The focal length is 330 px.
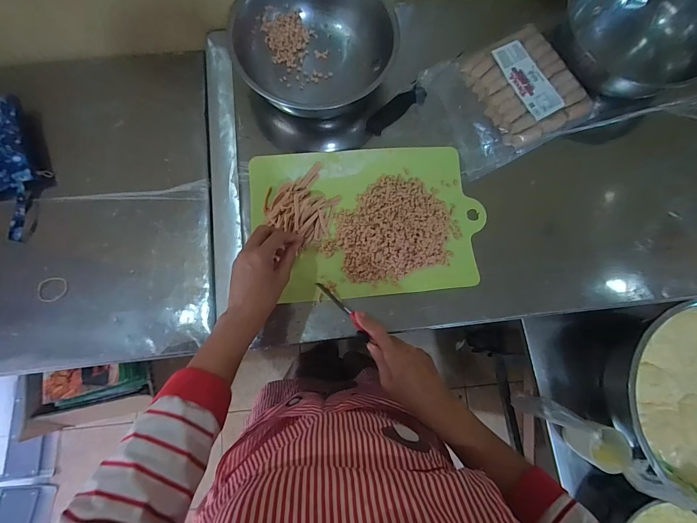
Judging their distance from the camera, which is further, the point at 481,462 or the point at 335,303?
the point at 335,303

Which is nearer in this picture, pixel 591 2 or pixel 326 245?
pixel 326 245

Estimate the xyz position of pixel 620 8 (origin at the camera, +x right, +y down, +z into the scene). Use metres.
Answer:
(0.515, -0.479, 0.619)

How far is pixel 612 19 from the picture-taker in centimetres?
62.9

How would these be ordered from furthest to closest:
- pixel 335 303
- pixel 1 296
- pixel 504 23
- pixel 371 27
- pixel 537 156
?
pixel 537 156 → pixel 504 23 → pixel 1 296 → pixel 371 27 → pixel 335 303

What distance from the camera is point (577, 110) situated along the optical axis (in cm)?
56.1

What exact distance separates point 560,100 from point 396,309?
1.474 feet

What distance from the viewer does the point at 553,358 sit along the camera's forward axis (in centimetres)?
73.3

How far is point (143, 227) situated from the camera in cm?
61.0

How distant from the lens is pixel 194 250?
0.598 m

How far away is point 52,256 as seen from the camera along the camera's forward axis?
612 millimetres

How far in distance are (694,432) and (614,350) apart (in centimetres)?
19.1

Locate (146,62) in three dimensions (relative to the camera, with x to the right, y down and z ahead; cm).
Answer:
(-40.2, -39.6, 65.3)

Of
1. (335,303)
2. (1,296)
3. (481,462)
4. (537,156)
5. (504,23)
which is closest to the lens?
(481,462)

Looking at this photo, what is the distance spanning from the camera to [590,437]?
1.991 feet

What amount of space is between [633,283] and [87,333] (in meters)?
0.956

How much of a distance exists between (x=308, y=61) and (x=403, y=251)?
1.280 ft

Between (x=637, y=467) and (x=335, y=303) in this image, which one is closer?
(x=335, y=303)

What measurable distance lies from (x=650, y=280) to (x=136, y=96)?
993 mm

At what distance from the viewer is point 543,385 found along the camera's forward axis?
72.3 centimetres

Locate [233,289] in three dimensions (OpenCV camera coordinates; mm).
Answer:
(-141, 35, 404)

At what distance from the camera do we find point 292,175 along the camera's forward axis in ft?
1.778

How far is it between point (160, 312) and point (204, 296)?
0.079 m
